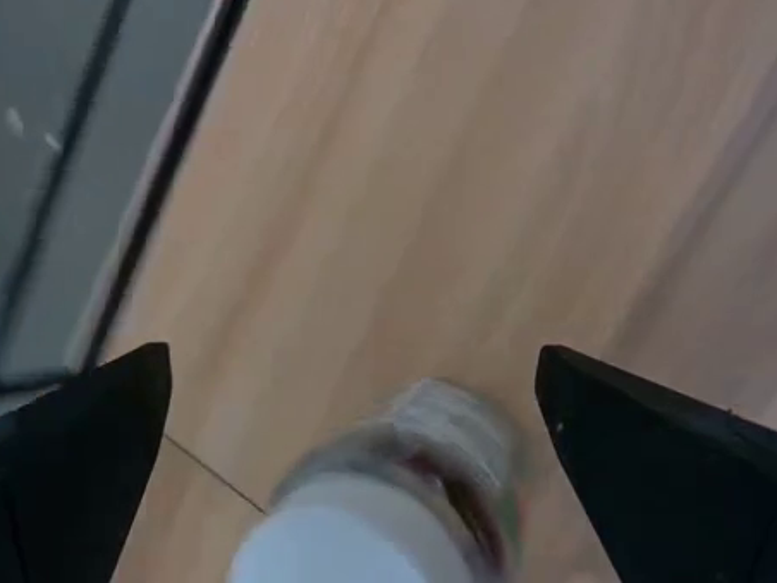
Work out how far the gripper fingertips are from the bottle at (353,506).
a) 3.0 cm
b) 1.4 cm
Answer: a
